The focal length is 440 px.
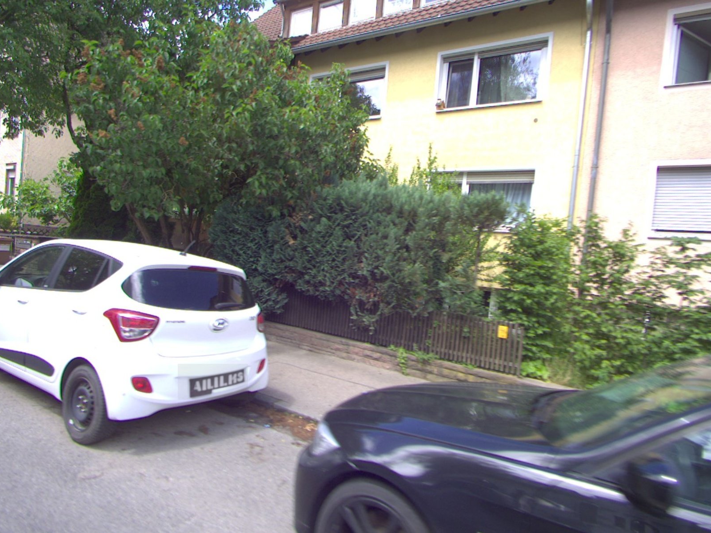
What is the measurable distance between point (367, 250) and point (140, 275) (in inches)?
128

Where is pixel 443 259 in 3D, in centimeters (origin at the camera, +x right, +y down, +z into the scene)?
(118, -9, 587)

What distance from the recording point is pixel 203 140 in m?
6.21

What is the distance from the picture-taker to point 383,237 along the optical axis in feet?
19.7

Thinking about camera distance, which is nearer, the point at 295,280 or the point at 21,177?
the point at 295,280

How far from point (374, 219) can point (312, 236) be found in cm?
102

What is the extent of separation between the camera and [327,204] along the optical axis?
650 centimetres

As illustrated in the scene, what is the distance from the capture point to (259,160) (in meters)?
6.37

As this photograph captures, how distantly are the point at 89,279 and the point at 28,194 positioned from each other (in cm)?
1705

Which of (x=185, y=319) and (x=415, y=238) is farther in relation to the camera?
(x=415, y=238)

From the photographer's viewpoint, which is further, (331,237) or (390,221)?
(331,237)

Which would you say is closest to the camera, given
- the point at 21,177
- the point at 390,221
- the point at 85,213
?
the point at 390,221

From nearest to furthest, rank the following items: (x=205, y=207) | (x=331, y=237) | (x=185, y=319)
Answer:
(x=185, y=319) → (x=331, y=237) → (x=205, y=207)

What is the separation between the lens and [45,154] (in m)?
19.7

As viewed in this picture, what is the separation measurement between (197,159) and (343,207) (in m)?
2.13

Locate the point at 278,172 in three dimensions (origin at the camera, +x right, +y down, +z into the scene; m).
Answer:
(-1.23, -1.43, 7.01)

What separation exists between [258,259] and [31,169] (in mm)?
17899

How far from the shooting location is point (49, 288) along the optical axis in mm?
3904

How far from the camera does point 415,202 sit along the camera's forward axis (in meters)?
6.00

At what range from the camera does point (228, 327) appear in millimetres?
3804

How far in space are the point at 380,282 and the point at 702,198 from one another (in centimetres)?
649

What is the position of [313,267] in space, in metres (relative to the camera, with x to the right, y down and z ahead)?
(-0.62, 0.01, 6.55)

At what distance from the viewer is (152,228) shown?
10478 millimetres
